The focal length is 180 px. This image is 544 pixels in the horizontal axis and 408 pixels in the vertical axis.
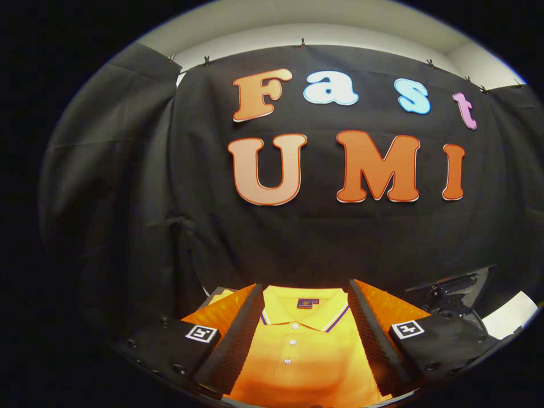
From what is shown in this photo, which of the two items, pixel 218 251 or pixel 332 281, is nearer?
pixel 332 281

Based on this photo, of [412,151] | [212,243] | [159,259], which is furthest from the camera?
[212,243]

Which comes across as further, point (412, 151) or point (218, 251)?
point (218, 251)

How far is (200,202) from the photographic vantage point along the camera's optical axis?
82.4 centimetres

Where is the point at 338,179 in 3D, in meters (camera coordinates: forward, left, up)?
(0.656, -0.248, 0.110)

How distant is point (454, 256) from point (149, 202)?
1503 millimetres

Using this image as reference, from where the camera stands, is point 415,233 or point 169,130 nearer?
point 415,233

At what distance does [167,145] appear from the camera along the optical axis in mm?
753

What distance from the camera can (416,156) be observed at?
0.551m

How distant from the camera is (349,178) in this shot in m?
0.643

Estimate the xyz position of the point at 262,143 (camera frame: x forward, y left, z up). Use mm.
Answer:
(709, 46, 284)

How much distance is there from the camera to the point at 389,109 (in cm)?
55.1

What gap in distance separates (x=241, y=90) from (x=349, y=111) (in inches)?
20.04

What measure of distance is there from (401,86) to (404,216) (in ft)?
2.390

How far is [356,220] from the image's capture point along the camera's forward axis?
663 mm

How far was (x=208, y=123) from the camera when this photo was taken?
0.748m

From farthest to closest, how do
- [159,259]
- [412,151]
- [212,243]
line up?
[212,243]
[159,259]
[412,151]

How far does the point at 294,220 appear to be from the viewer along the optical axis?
733mm

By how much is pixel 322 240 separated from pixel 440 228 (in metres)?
0.576

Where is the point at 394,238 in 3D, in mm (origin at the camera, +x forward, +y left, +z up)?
(626, -507, -169)

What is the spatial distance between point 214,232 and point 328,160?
2.073 ft

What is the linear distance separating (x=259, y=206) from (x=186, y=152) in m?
0.473

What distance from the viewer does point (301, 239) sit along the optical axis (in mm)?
735
